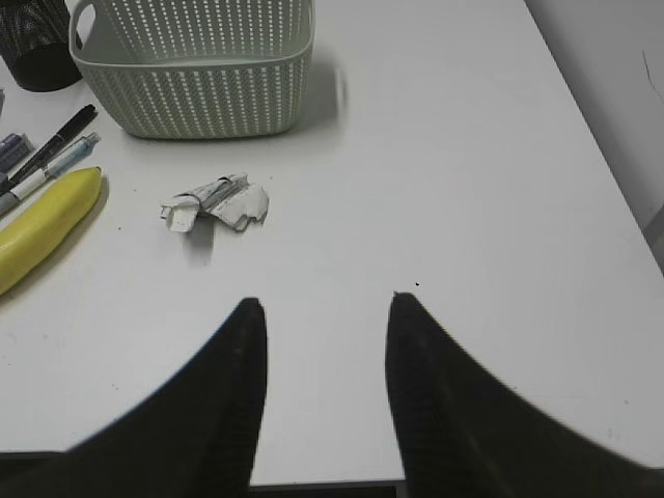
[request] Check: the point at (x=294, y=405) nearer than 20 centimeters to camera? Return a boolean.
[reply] False
